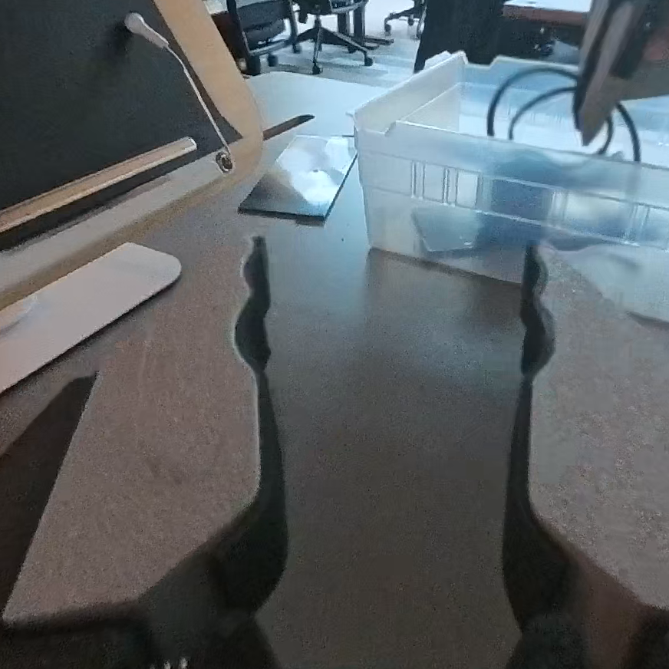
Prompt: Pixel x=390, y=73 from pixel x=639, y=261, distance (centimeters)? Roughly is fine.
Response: 384

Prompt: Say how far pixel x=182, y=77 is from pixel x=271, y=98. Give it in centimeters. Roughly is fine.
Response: 43

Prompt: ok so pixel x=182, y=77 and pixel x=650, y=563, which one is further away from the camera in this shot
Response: pixel x=182, y=77

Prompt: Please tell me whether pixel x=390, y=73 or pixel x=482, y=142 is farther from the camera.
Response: pixel x=390, y=73

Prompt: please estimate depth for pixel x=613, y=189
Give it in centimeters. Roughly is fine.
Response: 33

